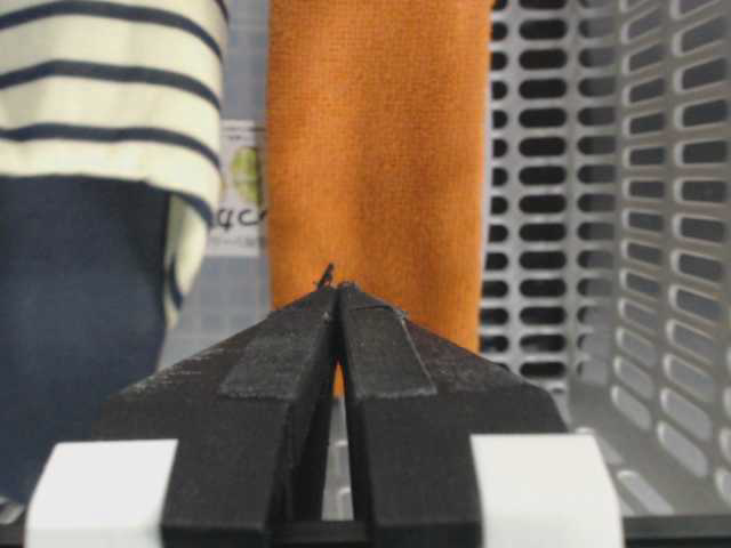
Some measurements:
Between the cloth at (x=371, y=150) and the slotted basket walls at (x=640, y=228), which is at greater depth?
The slotted basket walls.
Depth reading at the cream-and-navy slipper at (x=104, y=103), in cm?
22.2cm.
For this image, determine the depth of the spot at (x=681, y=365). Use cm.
30.0cm.
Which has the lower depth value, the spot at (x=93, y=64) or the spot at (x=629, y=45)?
The spot at (x=93, y=64).
